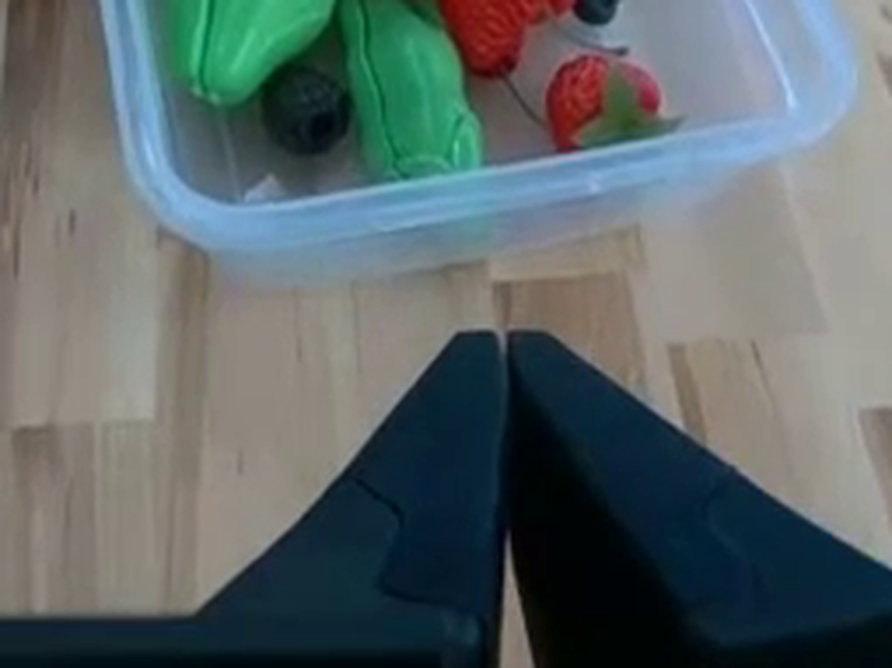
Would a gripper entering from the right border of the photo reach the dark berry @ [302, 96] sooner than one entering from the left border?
no
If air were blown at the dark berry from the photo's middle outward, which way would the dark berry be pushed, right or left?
left
